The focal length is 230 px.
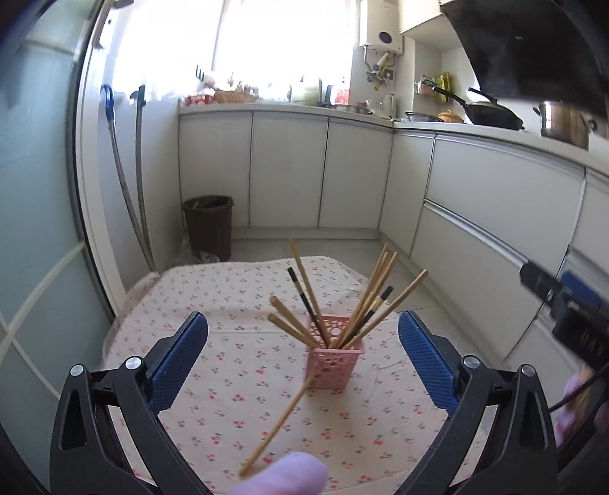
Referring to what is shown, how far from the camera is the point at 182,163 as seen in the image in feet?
3.56

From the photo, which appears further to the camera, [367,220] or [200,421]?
[367,220]

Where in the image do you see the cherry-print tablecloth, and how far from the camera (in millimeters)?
(213, 381), 310 millimeters

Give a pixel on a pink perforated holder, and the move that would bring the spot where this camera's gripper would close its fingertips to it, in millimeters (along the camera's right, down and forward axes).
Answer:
[335, 364], offset (42, 123, 162)

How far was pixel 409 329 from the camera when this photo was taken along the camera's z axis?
0.327 ft

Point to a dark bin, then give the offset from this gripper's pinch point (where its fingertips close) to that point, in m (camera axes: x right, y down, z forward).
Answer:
(208, 225), offset (-0.427, -0.140, 0.853)

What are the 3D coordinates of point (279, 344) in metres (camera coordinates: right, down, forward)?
(-0.045, 0.174, 0.403)

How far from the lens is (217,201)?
116.0cm

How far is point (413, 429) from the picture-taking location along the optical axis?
9.65 inches

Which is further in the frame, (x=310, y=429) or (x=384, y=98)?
(x=384, y=98)

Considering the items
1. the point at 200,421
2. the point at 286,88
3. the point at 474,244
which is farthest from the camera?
the point at 286,88

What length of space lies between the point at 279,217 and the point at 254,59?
1334 millimetres

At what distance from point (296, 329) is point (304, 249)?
110.1 centimetres

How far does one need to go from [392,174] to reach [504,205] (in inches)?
30.61

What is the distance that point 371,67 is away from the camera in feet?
4.58

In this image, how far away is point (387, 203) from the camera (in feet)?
4.43

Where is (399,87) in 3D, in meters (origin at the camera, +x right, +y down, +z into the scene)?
(0.753, -1.280, 1.433)

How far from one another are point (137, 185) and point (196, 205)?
527 mm

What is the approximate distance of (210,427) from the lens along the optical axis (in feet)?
0.77

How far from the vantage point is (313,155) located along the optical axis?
1202 millimetres
